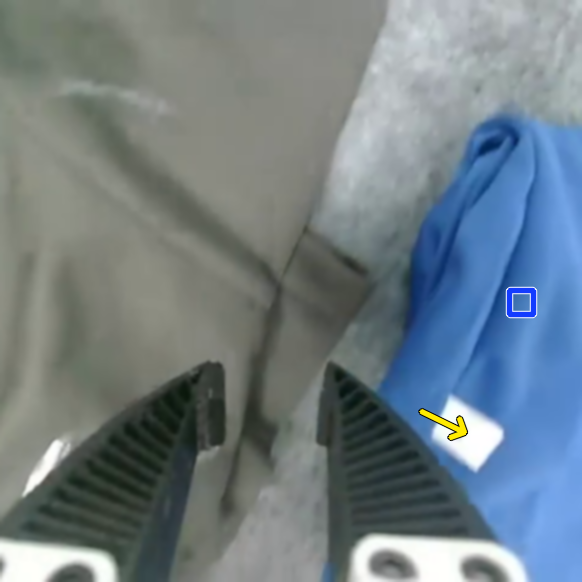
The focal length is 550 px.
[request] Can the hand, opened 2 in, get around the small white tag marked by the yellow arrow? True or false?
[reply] true
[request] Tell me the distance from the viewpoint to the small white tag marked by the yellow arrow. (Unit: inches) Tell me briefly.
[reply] Somewhere near 6.3 in.
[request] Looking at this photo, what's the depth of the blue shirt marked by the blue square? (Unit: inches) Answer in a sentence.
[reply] I'd estimate 5.9 in.
